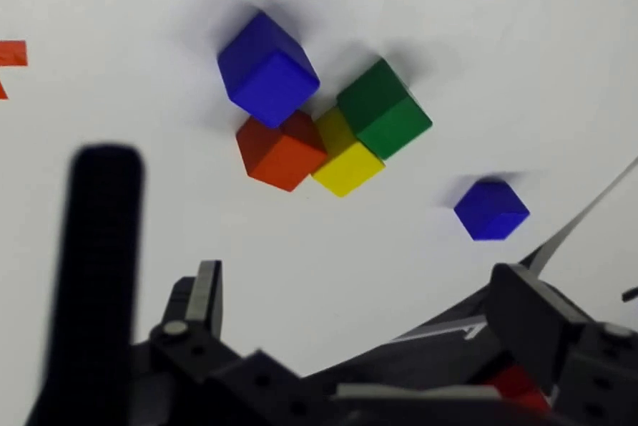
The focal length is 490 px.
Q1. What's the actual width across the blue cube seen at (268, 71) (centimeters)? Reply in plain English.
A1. My estimate is 6.9cm.

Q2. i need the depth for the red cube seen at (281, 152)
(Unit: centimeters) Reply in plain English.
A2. Around 38.6cm.

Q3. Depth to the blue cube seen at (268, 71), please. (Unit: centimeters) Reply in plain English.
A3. It's about 32.4cm away.

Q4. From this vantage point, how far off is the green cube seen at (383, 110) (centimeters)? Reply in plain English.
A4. 38.2cm from the camera.

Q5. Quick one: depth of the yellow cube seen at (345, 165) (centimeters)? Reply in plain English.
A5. It's roughly 41.5cm from the lens.

